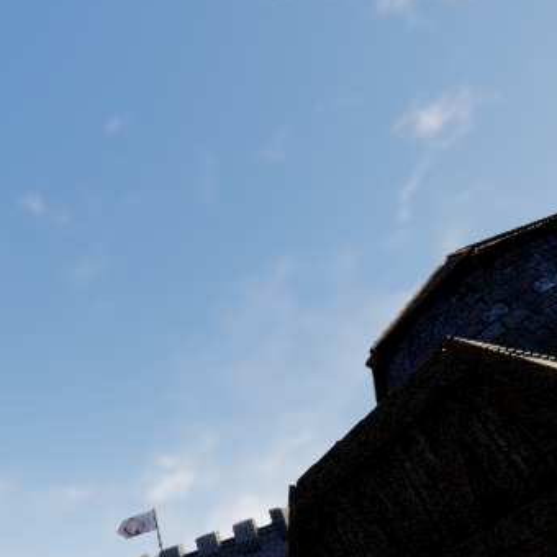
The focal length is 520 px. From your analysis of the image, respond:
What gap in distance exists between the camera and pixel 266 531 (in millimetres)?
31326

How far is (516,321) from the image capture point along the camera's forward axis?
8.96 metres

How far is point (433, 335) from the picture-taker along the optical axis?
9.83 m

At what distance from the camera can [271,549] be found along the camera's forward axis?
30.7 metres

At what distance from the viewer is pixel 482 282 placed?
9.58 metres

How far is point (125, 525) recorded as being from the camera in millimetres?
34436
